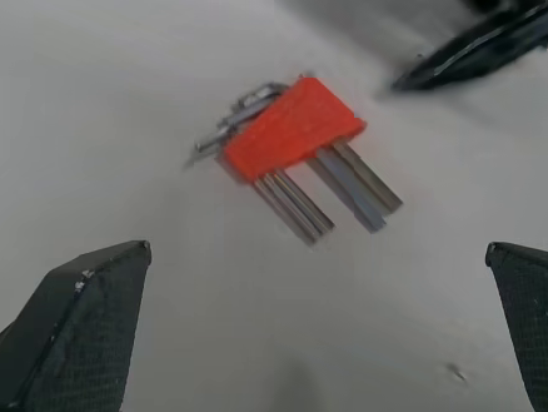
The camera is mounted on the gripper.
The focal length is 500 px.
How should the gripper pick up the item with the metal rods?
Grasp it firmly by its wide solid body rather than by the thin metal rods.
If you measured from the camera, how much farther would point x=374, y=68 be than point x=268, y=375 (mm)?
around 74 mm
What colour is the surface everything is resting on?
Light grey
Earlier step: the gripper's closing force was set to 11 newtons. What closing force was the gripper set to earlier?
11 newtons
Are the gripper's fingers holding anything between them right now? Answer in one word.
No
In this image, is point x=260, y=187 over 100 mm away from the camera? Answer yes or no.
yes
